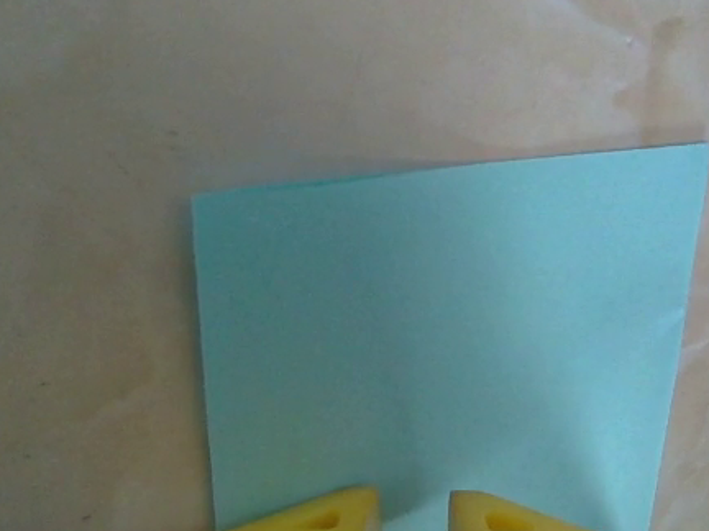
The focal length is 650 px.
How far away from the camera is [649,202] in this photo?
0.110 meters

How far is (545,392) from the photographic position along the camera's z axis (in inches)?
4.24

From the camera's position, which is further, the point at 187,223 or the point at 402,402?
the point at 402,402

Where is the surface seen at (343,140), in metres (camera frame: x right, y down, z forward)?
(-0.001, -0.015, 0.076)

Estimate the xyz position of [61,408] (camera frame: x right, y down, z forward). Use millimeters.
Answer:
(-29, 15, 67)

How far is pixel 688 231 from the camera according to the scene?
119 millimetres

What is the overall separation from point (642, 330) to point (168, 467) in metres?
0.089

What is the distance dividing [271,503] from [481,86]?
0.061 metres

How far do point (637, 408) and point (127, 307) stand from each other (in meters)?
0.101

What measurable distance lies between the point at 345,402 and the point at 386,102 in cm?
3.9

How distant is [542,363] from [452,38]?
54 mm

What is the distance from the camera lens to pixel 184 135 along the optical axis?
67mm

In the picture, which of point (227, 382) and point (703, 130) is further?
point (703, 130)

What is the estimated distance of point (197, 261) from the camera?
70 millimetres

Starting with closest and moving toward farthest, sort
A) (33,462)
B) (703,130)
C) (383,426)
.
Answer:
(33,462)
(383,426)
(703,130)

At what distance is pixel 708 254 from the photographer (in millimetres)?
125

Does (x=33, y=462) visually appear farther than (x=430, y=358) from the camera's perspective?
No

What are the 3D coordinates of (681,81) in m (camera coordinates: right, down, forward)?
(0.056, -0.032, 0.107)

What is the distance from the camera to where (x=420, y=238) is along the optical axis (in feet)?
0.280

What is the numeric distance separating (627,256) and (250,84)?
74 millimetres

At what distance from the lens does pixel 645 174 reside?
10.7cm

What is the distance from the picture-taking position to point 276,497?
0.274ft

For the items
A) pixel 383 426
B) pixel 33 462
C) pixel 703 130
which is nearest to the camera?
pixel 33 462
